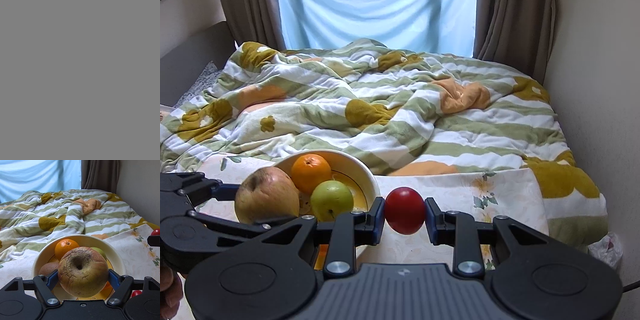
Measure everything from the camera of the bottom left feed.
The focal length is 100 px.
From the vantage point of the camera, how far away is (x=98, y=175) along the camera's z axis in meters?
1.115

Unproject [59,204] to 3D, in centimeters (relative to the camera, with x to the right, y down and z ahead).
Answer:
(-17.1, -30.0, 82.6)

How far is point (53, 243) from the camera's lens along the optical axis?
0.816 ft

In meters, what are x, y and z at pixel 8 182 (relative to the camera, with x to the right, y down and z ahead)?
(-0.897, -0.744, 0.939)

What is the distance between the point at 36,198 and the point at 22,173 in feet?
1.736

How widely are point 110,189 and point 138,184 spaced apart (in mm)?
485

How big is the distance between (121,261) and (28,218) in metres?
0.638

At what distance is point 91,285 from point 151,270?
0.226m

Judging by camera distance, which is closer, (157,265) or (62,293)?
(62,293)

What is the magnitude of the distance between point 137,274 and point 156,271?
0.225 feet

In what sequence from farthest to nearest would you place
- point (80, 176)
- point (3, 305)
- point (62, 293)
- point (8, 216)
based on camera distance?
point (80, 176) → point (8, 216) → point (62, 293) → point (3, 305)

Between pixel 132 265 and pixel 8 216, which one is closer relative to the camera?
pixel 132 265

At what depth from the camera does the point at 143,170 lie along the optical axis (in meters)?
0.671

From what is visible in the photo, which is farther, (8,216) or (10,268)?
(8,216)

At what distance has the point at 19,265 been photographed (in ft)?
0.791

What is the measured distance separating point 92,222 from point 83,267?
594mm

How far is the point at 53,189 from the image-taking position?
1.243 meters

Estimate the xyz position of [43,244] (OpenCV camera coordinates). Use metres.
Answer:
(-0.192, 0.023, 0.523)

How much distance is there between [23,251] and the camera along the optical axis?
487 mm

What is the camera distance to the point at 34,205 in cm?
83.1

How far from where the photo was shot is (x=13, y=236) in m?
0.535

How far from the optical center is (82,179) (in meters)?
1.162

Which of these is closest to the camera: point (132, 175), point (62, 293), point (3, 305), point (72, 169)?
point (3, 305)
